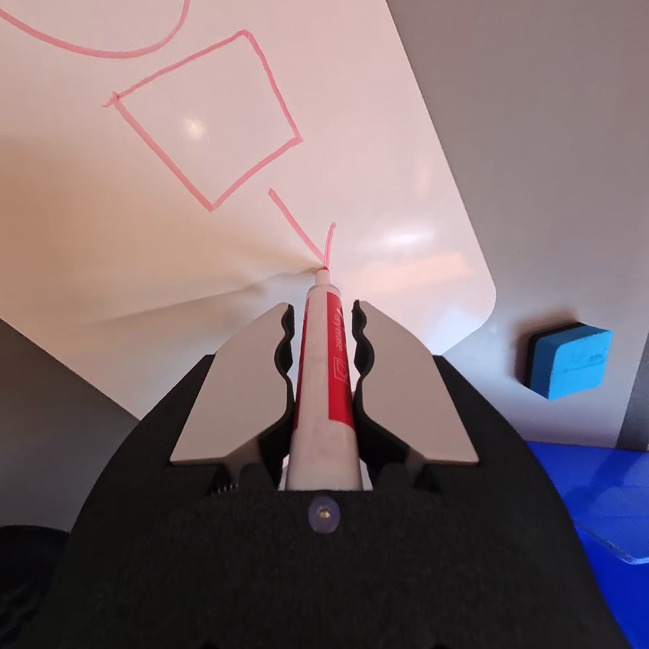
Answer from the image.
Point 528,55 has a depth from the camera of 143 millimetres.
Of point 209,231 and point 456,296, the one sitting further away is point 456,296.
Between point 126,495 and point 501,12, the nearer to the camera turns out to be point 126,495.
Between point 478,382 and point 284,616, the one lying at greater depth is point 478,382.
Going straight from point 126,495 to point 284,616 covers 40 millimetres.
